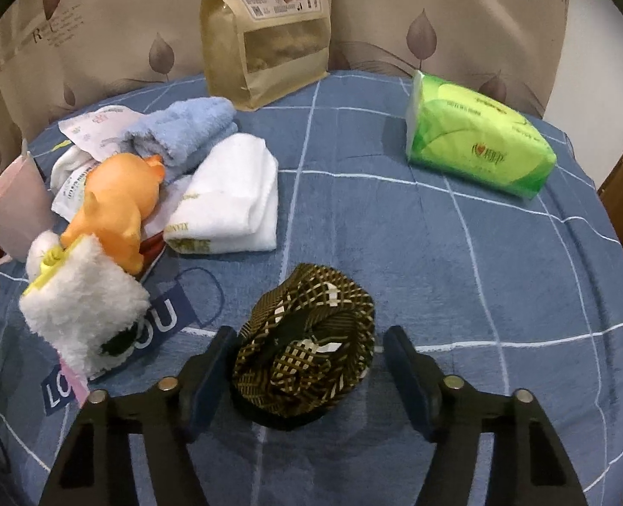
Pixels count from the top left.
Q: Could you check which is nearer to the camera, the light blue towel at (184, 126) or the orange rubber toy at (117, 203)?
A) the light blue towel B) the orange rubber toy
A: B)
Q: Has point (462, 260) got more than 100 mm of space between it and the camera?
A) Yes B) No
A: A)
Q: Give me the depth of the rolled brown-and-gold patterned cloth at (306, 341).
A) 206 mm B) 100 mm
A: B)
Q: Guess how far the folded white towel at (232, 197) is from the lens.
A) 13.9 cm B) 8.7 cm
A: A)
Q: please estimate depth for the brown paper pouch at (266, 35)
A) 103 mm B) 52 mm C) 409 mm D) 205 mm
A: D)
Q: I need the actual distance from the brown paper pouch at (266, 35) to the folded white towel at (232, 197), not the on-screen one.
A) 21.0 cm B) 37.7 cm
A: A)
